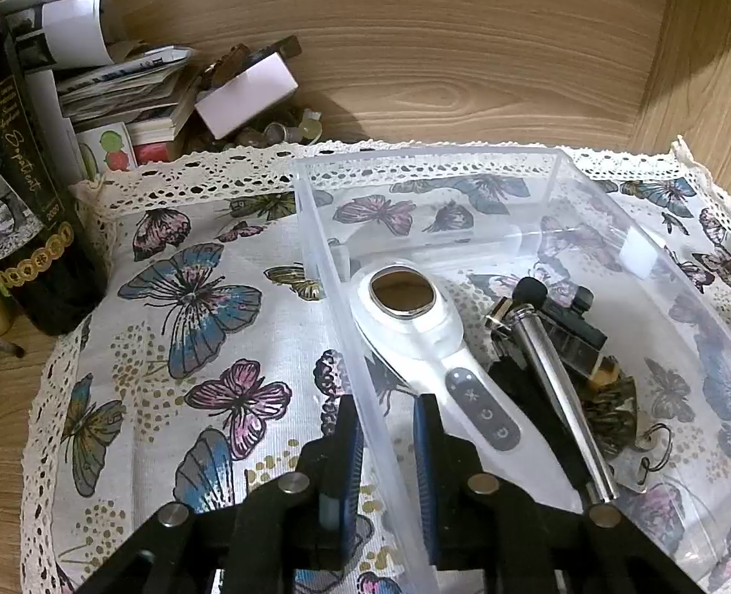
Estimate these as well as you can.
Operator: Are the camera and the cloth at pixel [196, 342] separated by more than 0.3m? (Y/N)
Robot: N
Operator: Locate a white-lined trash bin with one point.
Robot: I can't tell, because I don't see any white-lined trash bin.
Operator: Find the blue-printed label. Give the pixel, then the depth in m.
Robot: The camera can't see the blue-printed label from here.
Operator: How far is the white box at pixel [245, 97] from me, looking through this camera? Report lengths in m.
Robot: 0.25m
